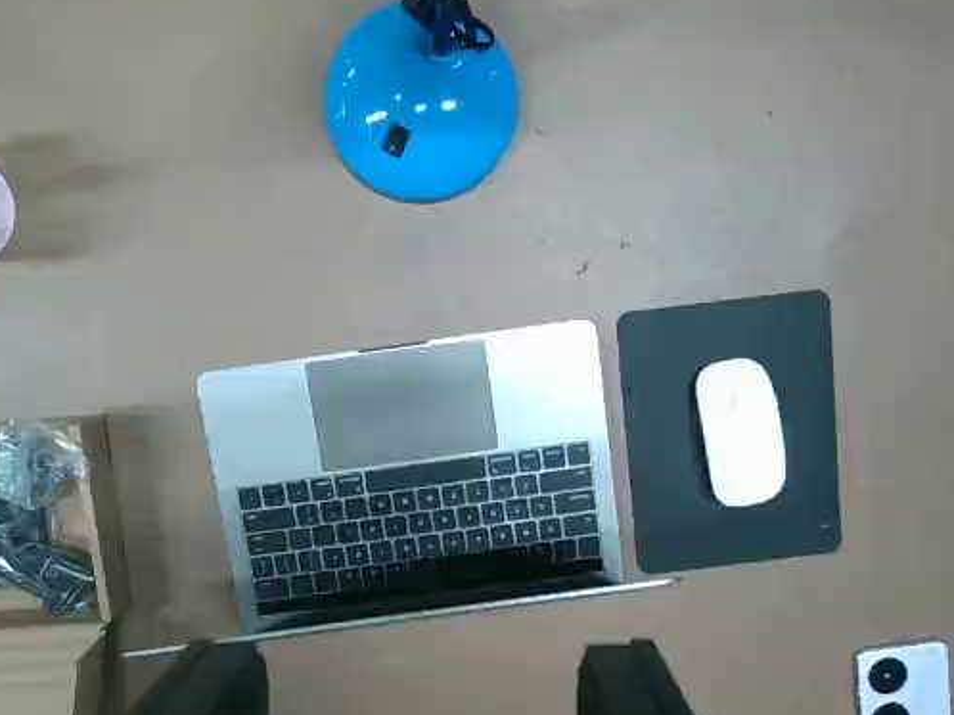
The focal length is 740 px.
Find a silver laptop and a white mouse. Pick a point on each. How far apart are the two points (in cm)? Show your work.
Silver laptop: at (410, 478), depth ≈ 57.4 cm
White mouse: at (738, 432), depth ≈ 55.0 cm
Gap in the image plane ≈ 24.8 cm
Depth gap = 57.4 - 55.0 = 2.4 cm
Total distance = sqrt(gap in the image plane^2 + depth gap^2) = sqrt(24.8^2 + 2.4^2) = 24.9 cm
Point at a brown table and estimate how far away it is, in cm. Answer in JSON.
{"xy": [926, 150], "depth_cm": 54.4}
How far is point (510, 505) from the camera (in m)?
0.58
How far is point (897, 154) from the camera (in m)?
0.55
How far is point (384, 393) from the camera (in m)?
0.56
